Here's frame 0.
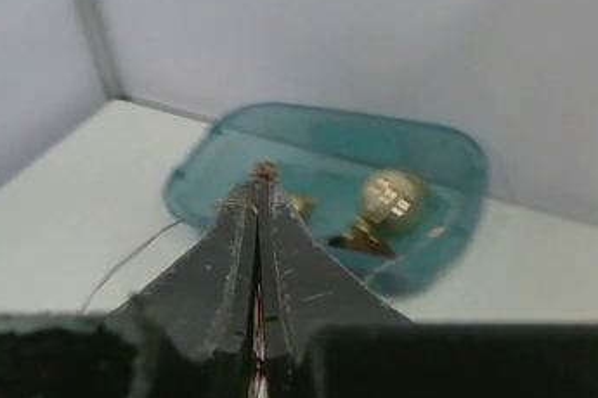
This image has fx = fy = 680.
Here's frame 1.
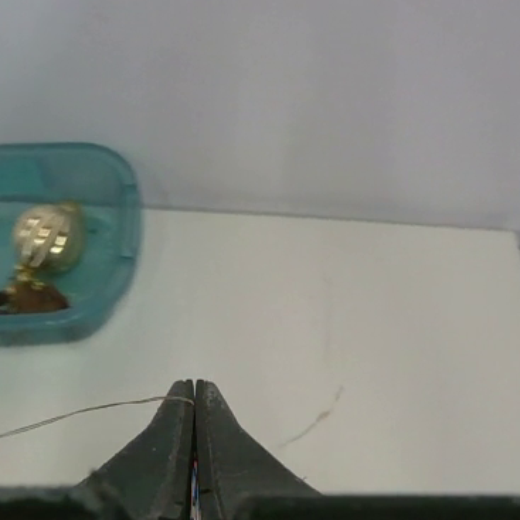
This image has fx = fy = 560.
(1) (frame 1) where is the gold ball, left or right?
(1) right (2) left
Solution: 2
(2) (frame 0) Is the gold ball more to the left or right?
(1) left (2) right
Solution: 2
